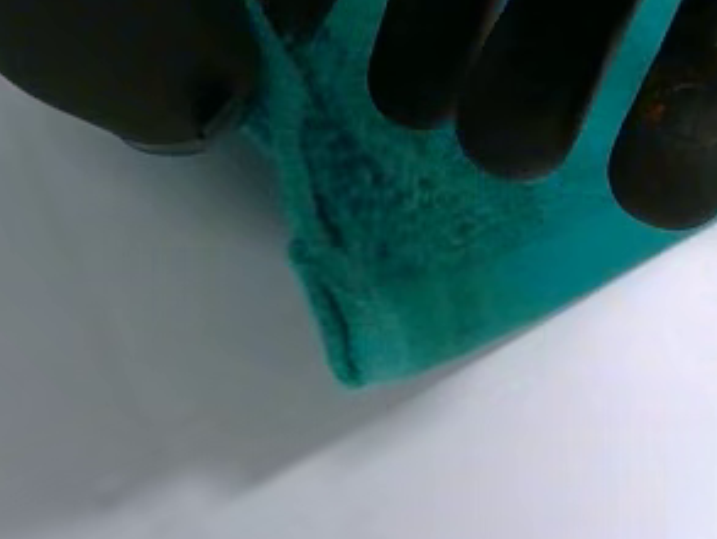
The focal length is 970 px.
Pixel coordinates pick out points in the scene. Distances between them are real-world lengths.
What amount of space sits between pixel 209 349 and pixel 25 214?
0.114ft

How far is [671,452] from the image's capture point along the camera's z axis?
0.725ft

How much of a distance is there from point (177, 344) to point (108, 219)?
2.3 centimetres

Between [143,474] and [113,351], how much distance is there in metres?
0.018

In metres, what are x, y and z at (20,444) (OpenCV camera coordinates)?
(-0.045, 0.023, 0.131)

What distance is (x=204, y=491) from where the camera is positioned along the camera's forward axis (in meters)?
0.145

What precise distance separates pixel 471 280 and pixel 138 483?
0.268ft

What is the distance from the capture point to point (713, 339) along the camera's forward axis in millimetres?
254

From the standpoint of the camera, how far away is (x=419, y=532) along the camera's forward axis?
16.7cm

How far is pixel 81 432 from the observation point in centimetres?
13.7

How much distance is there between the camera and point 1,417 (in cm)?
13.1

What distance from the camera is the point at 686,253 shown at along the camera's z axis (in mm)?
264

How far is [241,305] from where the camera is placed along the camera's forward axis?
162mm

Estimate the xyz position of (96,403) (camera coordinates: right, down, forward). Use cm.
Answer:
(-3.7, 1.9, 14.0)

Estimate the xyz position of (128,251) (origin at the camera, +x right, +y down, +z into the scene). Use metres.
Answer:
(-0.036, -0.003, 0.153)

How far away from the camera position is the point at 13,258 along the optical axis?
0.140 meters

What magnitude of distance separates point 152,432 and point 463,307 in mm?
69
